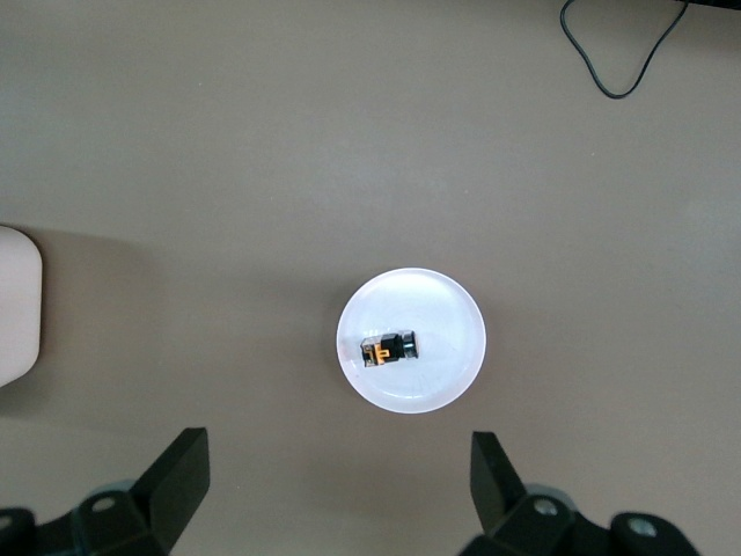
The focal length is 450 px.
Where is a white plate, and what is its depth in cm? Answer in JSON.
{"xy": [418, 300], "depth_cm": 56.6}
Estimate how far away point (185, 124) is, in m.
0.55
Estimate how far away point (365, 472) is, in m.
0.60
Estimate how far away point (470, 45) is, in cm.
53.4
